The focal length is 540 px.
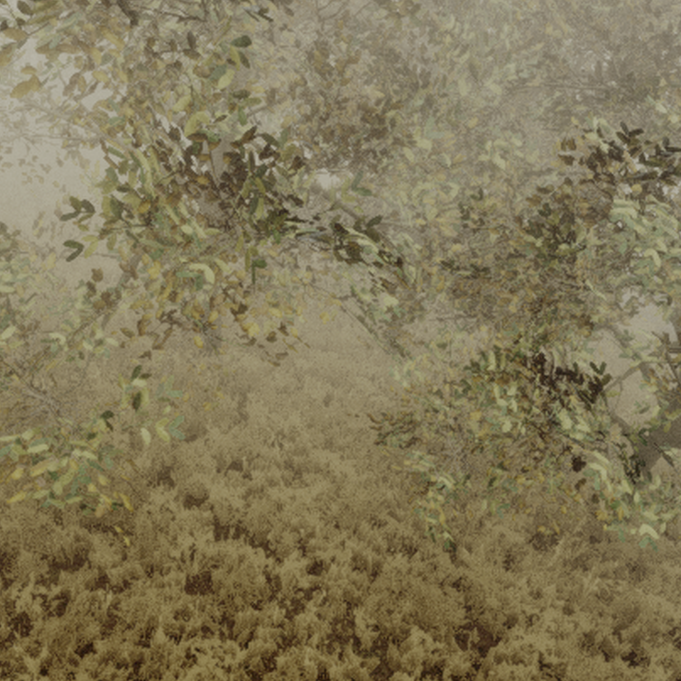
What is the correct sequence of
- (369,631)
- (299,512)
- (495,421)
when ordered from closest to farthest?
(495,421), (369,631), (299,512)

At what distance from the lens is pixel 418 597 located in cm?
607

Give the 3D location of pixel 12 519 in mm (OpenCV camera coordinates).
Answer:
(-3657, 2012, 5912)

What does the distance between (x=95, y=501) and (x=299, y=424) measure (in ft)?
9.66

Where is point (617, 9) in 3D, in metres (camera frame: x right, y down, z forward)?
(3.65, -4.34, 7.37)

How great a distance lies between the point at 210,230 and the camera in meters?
4.42

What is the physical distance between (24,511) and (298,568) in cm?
312

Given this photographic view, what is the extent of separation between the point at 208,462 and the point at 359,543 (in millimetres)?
2353

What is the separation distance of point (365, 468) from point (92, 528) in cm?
374

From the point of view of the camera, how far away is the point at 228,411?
28.2ft

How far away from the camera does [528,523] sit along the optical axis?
785 centimetres

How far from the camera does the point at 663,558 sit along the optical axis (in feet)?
24.7

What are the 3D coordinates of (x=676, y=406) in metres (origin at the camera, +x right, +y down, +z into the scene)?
(4.50, 0.91, 7.24)

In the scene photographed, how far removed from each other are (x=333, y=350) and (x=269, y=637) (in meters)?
6.68

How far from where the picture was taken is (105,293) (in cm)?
618

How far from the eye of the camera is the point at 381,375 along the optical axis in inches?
442

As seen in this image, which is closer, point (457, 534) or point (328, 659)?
point (328, 659)

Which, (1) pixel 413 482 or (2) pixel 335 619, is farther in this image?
(1) pixel 413 482

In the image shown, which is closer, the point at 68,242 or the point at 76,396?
the point at 68,242

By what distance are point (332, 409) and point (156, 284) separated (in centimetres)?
590

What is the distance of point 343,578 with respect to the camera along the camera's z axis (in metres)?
6.25

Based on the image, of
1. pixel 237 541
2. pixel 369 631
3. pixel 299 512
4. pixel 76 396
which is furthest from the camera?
pixel 76 396

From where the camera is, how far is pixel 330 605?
6.27 meters
